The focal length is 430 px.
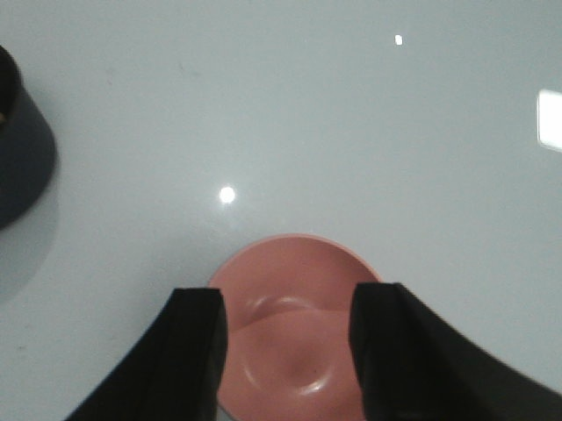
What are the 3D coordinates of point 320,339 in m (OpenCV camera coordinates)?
(0.031, 0.104, 0.323)

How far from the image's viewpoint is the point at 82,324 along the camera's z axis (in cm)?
33.5

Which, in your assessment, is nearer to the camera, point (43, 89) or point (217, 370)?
point (217, 370)

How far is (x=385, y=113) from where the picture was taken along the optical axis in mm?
462

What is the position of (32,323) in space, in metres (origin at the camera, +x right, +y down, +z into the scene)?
(-0.188, 0.094, 0.334)

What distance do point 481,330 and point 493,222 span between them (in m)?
0.104

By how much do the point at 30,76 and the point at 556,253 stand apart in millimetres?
550

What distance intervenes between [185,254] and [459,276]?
0.765 ft

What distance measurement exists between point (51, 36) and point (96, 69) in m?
0.081

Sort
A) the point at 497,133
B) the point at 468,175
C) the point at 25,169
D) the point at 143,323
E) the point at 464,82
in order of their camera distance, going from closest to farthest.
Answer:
the point at 143,323, the point at 25,169, the point at 468,175, the point at 497,133, the point at 464,82

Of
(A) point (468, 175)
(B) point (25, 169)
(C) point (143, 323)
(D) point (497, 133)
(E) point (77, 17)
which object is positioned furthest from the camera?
(E) point (77, 17)

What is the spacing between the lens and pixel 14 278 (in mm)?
352

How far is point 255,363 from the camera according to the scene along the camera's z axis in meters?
0.319

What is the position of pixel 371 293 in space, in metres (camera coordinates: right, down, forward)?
(0.023, 0.023, 0.108)

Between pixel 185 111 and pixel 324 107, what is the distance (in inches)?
5.79

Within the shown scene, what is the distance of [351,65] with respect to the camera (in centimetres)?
49.9

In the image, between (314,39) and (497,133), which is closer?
(497,133)

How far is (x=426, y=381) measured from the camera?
0.258ft

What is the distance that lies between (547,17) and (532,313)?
405 mm

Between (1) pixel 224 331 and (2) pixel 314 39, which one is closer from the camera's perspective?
(1) pixel 224 331

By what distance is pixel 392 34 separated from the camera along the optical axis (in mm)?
528

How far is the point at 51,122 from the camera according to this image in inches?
17.29

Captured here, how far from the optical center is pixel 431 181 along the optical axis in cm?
41.8
